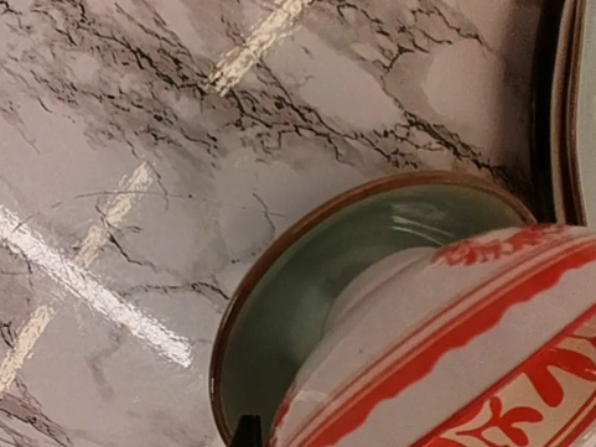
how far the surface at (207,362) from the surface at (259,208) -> ~7.0 centimeters
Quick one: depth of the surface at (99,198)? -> ~14.6 centimeters
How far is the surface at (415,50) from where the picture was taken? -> ~16.0 centimeters
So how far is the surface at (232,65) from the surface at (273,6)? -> ~2.7 centimeters
